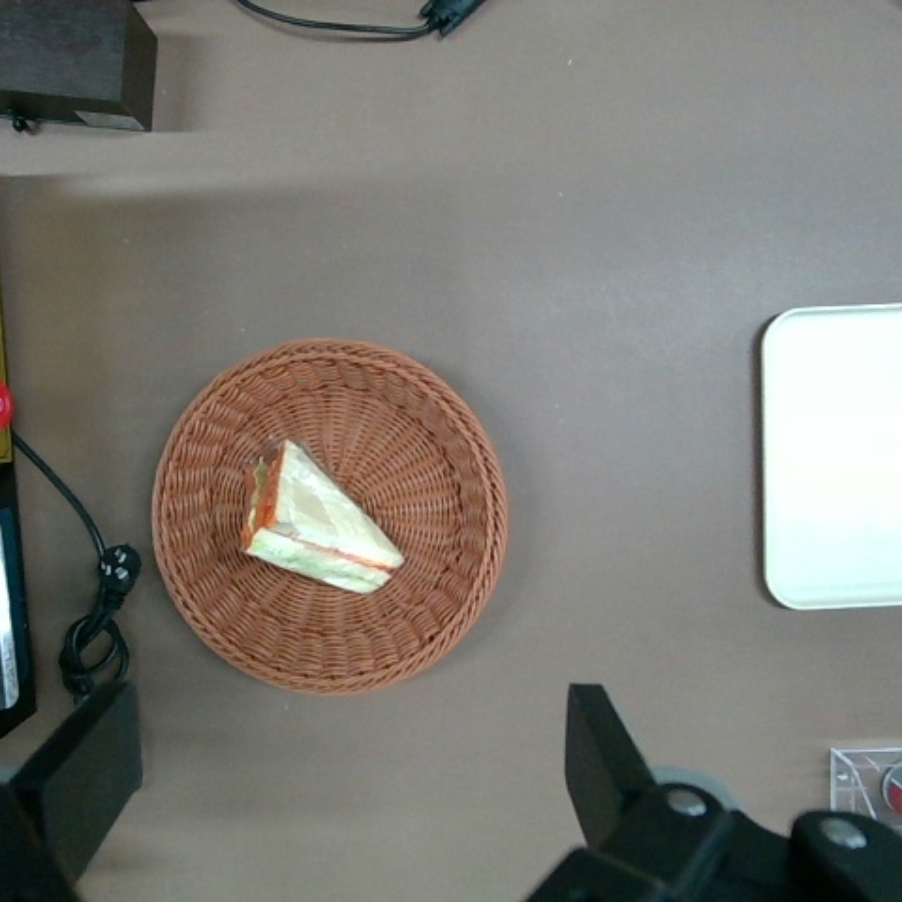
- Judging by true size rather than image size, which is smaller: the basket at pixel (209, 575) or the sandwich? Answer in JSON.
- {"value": "sandwich"}
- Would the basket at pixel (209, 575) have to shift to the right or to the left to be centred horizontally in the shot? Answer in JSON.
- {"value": "right"}
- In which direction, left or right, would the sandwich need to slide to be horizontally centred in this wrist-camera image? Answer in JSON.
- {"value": "right"}
